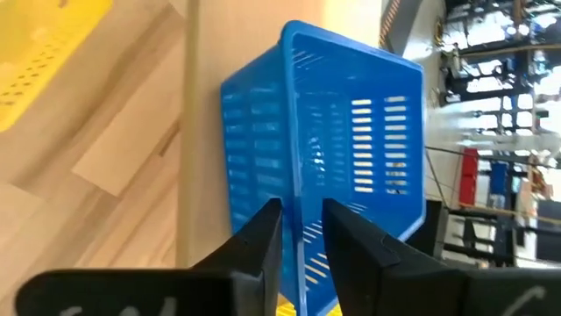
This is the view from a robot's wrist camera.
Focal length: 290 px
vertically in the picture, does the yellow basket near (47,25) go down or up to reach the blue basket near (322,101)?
down

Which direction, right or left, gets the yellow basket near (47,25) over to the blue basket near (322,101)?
right

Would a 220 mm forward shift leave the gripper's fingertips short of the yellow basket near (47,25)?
no

